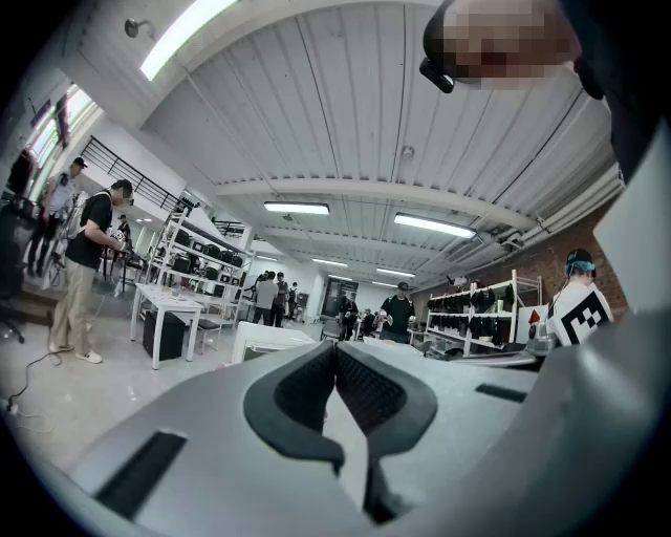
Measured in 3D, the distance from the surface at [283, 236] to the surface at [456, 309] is 16.3 feet.
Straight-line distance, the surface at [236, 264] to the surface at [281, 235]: 5.2 feet.
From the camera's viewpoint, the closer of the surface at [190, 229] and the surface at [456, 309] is the surface at [190, 229].
